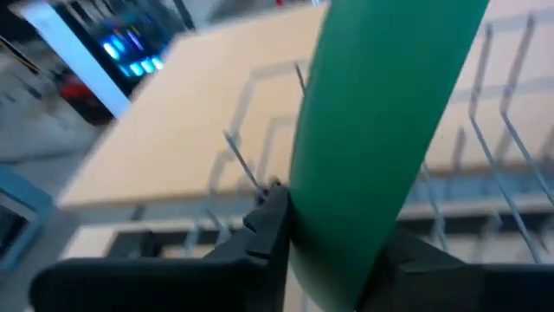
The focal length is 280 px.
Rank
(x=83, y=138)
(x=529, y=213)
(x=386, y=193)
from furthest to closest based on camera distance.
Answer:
(x=83, y=138), (x=529, y=213), (x=386, y=193)

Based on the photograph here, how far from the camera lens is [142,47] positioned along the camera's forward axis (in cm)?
246.8

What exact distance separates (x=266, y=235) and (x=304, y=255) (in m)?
0.023

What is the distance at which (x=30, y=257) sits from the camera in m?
1.507

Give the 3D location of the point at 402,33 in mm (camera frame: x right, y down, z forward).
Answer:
(24, -25, 54)

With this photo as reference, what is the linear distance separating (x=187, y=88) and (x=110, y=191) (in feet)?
0.962

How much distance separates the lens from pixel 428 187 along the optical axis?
31.2 centimetres

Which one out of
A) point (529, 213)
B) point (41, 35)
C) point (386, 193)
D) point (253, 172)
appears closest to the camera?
point (386, 193)

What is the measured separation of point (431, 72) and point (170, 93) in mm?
703

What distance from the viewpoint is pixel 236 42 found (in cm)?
75.7

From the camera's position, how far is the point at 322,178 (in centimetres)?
7.3

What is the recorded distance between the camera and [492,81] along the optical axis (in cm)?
40.1

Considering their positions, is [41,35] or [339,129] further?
[41,35]

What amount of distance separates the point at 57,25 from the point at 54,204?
1106 mm

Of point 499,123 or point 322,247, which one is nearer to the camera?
point 322,247

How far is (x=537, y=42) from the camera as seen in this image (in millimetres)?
426

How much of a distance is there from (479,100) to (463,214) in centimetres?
18.8

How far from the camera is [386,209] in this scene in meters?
0.065

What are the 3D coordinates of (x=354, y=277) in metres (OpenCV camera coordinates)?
(0.020, 0.031, 0.073)

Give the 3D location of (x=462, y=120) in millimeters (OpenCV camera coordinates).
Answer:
(246, -52, 374)

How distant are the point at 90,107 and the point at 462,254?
2427 millimetres

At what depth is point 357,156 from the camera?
65mm
